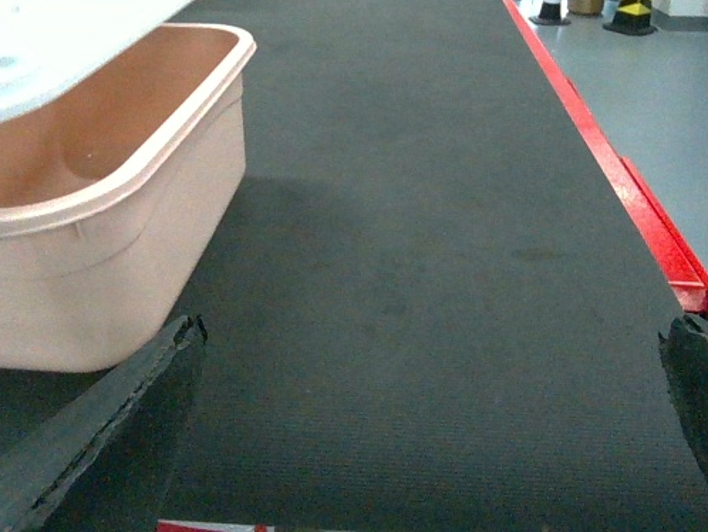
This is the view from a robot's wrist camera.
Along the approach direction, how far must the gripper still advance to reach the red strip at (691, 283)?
Approximately 29 cm

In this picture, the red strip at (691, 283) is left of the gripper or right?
Right

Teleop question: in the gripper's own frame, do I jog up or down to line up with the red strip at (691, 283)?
Down

